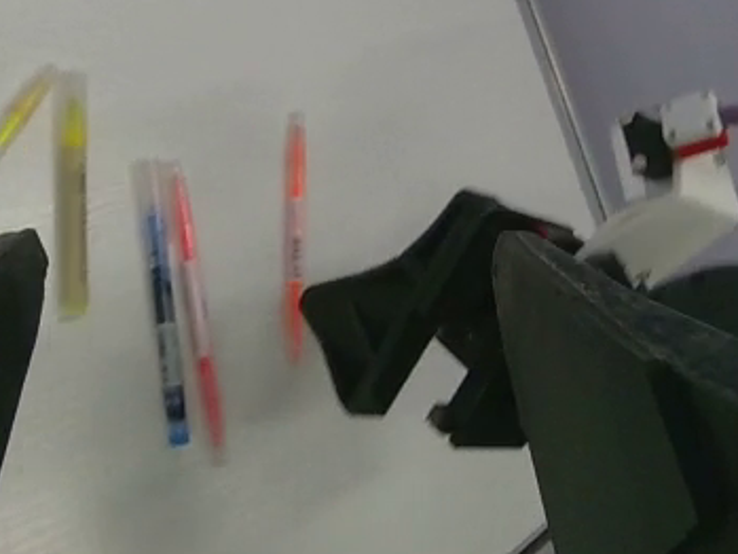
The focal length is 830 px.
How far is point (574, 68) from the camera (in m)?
0.71
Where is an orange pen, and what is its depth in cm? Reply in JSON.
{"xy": [297, 140], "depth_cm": 48.8}
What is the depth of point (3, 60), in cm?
39.1
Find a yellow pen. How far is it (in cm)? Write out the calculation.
Location: (70, 102)
Edges: (71, 72), (71, 318)
Size in pixels = 318 − 72 = 246 px
Physical size ≈ 12.0 cm
Distance = focal length × physical size / size in pixels = 830 × 12.0 / 246 = 40.5 cm
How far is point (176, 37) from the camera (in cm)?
45.5
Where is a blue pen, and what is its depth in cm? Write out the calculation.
Location: (146, 172)
Edges: (144, 161), (180, 444)
Size in pixels = √((180 − 144)² + (444 − 161)²) = 285 px
Physical size ≈ 14.0 cm
Distance = focal length × physical size / size in pixels = 830 × 14.0 / 285 = 40.8 cm
